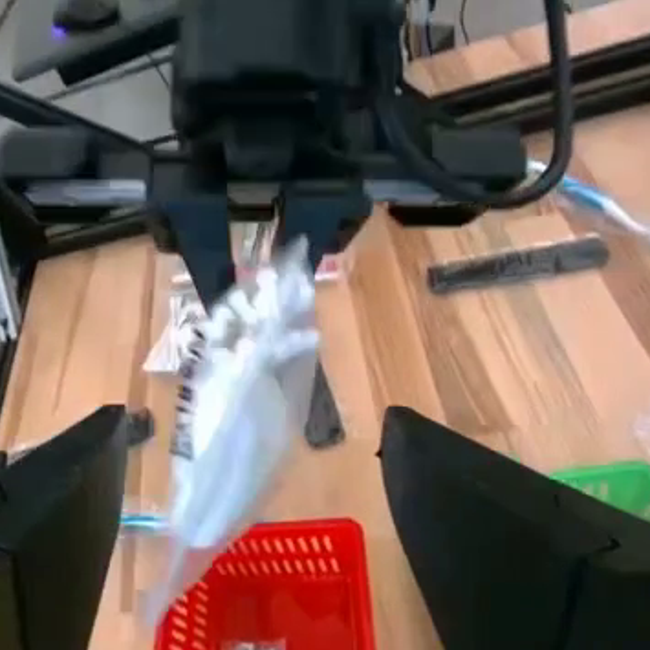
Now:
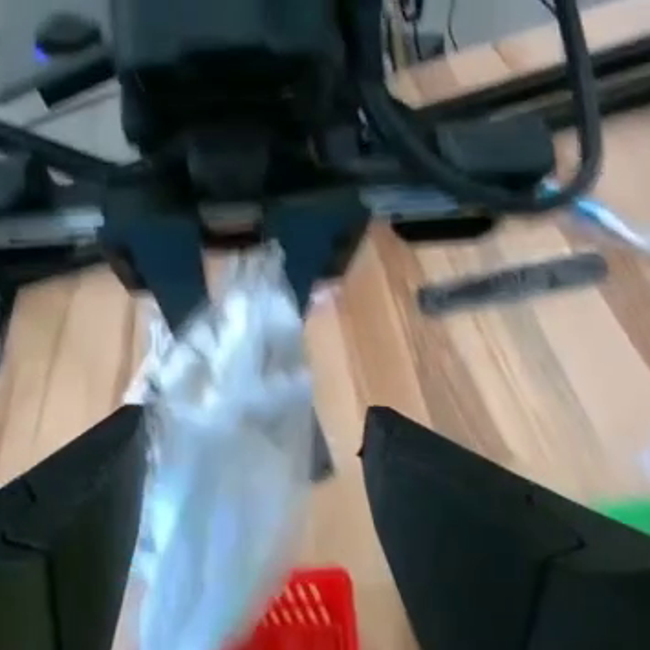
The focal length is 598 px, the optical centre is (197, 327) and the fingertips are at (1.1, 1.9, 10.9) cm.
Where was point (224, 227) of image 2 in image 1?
[246, 201]
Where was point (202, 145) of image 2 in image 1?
[239, 135]
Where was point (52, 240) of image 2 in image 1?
[100, 202]
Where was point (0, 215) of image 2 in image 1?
[57, 179]
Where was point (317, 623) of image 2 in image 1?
[327, 572]
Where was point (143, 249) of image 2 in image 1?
[178, 218]
